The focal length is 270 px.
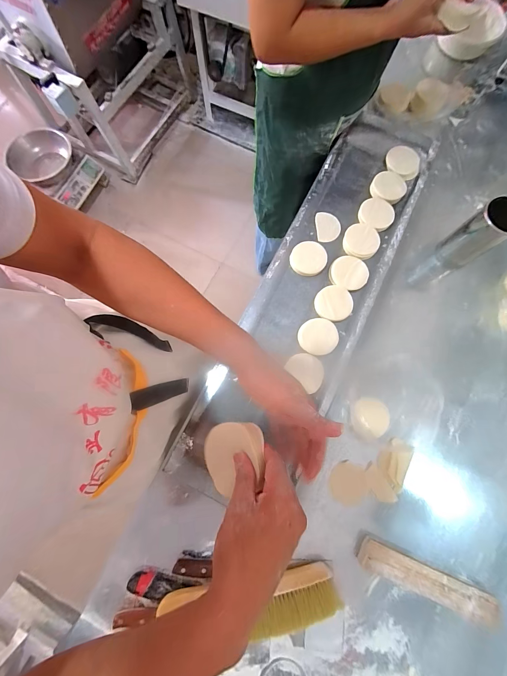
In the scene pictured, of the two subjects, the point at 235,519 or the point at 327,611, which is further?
the point at 327,611

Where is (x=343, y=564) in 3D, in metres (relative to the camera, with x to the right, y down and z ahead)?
(0.194, 0.488, 0.585)

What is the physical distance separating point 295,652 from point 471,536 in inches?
17.56

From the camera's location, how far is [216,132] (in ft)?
6.05

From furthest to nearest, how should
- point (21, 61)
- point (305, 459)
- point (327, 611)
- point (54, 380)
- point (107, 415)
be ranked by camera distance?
point (21, 61) → point (327, 611) → point (305, 459) → point (107, 415) → point (54, 380)

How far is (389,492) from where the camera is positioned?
590 mm

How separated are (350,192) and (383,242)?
16.9 cm

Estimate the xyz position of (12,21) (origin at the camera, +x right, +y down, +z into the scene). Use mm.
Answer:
(-950, -1244, 1068)

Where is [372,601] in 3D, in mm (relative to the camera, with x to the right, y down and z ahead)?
(249, 550, 567)

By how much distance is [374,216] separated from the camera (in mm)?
703

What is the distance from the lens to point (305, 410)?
0.30 metres

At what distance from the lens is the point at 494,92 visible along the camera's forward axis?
87.3 cm

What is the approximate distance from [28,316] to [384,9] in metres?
0.79

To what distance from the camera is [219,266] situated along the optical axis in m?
1.63

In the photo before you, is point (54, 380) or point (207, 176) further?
point (207, 176)

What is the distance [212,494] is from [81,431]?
40.1cm

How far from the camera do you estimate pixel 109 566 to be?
0.58 meters

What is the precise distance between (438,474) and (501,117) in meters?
1.10

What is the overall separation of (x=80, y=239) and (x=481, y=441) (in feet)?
2.85

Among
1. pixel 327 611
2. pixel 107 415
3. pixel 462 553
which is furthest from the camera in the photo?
pixel 462 553

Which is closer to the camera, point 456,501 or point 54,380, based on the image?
point 54,380

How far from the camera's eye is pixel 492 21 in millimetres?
867

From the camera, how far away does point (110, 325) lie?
0.46 m
